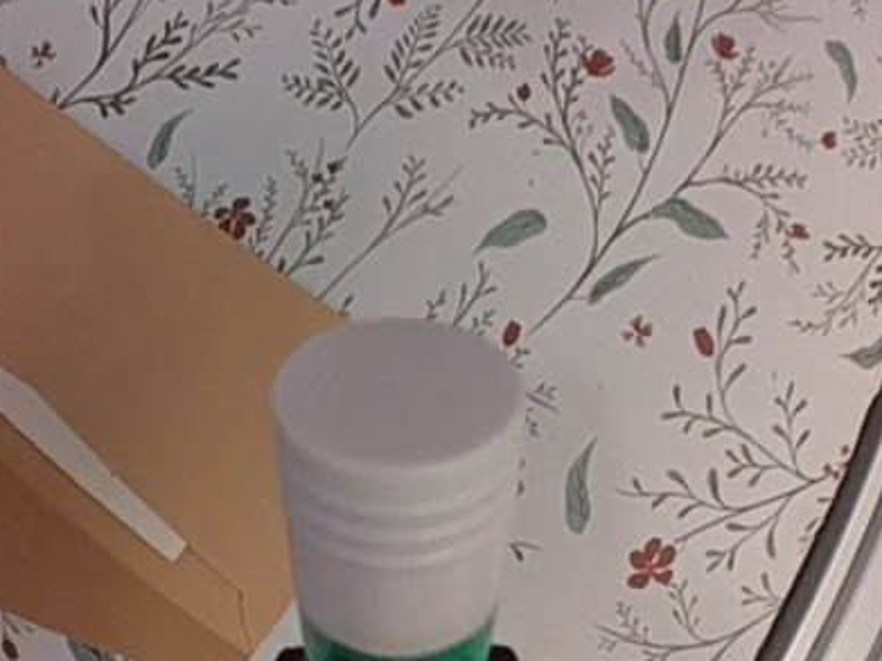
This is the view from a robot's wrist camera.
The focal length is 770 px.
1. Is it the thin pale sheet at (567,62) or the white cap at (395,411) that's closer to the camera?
white cap
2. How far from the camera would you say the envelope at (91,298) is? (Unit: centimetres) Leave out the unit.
24.6
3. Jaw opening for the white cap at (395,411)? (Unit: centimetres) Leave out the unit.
1.7
